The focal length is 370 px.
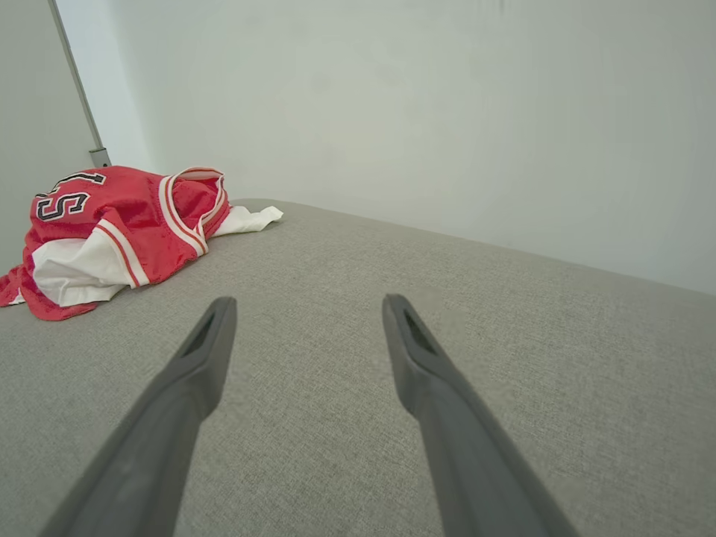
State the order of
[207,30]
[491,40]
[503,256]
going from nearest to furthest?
[503,256]
[491,40]
[207,30]

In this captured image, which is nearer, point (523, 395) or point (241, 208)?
point (523, 395)

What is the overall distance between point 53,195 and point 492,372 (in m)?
0.43

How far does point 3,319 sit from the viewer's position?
13.02 inches

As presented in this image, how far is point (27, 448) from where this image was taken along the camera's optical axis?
21.3cm

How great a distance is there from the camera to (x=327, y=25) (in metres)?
0.59

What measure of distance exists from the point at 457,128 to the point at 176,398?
56.5cm

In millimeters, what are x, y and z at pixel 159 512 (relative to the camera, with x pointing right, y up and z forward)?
(-33, -41, 58)

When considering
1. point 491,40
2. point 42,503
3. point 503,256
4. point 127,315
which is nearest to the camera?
point 42,503

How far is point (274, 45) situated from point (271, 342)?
607 mm

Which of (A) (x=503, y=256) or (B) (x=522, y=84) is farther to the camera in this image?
(B) (x=522, y=84)

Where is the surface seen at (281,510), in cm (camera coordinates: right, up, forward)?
(-3.7, -11.8, 17.5)

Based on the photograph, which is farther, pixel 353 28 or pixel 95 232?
pixel 353 28

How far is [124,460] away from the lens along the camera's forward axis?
5.7 centimetres

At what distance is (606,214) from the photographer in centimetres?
50.5

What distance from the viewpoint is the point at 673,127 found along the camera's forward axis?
43.1 centimetres

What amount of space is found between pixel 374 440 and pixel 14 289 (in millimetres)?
425

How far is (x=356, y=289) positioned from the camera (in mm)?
323

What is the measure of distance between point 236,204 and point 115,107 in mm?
699

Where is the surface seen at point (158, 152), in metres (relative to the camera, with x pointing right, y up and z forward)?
(-0.568, 0.332, 0.986)

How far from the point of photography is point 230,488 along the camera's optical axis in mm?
185

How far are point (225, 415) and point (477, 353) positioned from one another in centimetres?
17.0

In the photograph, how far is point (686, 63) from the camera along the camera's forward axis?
0.40 m
